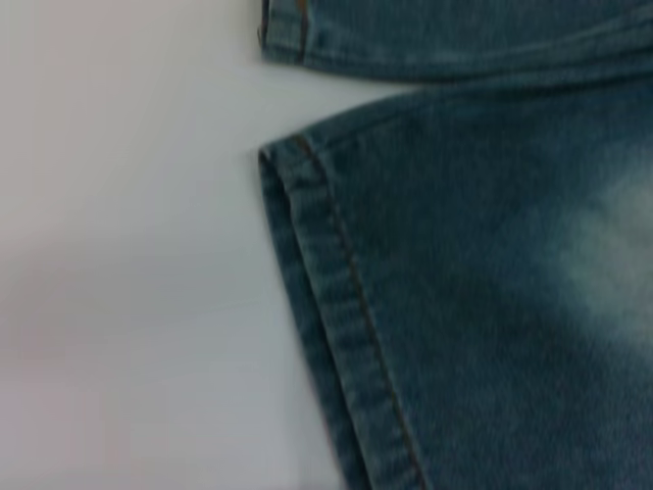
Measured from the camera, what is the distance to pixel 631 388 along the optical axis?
0.754 feet

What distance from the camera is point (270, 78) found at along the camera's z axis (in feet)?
0.855

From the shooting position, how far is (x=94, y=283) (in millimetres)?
243

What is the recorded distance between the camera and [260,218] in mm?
247

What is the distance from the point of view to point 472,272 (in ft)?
0.791

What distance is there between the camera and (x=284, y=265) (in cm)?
24.2

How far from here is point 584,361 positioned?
23.2 centimetres

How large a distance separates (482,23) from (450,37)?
14mm

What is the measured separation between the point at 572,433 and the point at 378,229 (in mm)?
103

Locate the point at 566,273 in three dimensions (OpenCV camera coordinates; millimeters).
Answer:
(94, 10, 239)

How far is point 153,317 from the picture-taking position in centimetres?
23.9

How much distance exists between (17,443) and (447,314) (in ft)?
0.548

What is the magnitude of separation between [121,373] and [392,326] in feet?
0.340

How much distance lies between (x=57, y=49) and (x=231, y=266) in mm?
123

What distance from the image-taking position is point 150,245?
24.6 cm

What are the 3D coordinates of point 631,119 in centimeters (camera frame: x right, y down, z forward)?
(12.5, -5.1, 25.2)

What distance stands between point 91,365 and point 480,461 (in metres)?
0.148

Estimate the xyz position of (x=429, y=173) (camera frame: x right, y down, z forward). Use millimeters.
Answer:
(44, -30, 252)
